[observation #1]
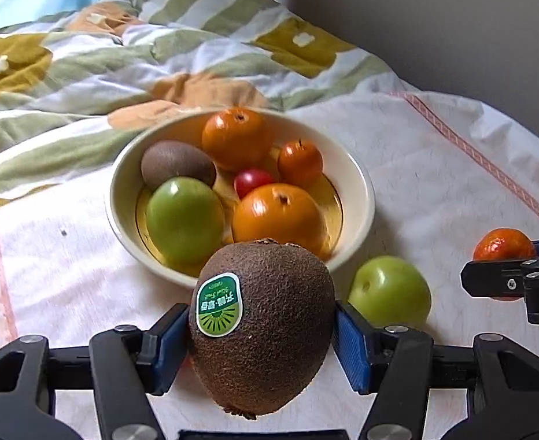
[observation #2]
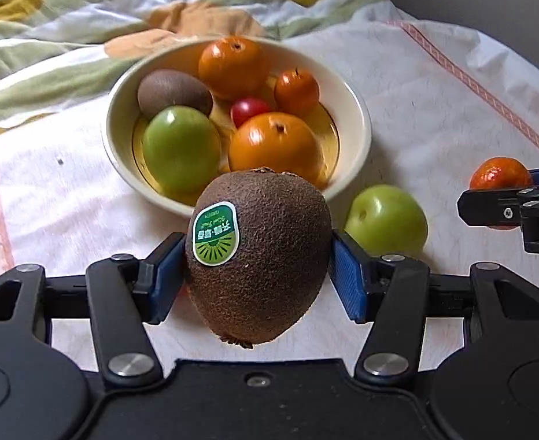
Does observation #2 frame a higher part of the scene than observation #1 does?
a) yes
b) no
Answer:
b
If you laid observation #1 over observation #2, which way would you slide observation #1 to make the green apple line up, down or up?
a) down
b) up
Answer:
b
